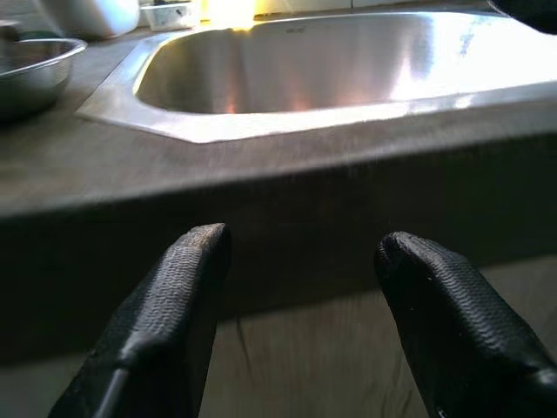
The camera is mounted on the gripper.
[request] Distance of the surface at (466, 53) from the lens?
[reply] I'd say 47.7 cm.
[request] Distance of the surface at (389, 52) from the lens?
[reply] I'd say 55.9 cm.
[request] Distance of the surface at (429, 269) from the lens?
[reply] I'd say 7.6 cm.
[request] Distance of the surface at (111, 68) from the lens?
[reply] I'd say 30.5 cm.
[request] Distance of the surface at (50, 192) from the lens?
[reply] I'd say 12.5 cm.
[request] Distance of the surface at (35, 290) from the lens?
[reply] I'd say 13.4 cm.
